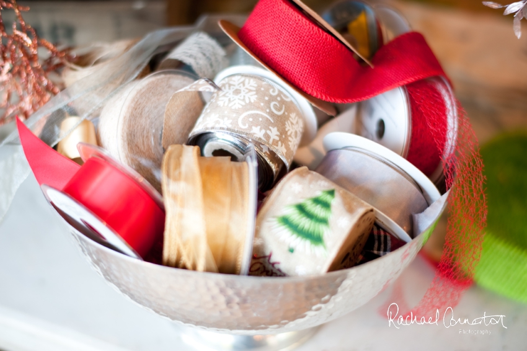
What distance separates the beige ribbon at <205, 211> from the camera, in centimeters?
Somewhere near 27.5 cm.
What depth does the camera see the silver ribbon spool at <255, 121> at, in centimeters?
Somewhere near 33.6 cm.
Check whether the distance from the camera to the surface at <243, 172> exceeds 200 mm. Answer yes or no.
yes
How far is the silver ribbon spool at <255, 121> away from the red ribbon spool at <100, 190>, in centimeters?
Straight line: 10.5 cm.
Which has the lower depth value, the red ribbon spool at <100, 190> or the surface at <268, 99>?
The red ribbon spool at <100, 190> is closest.
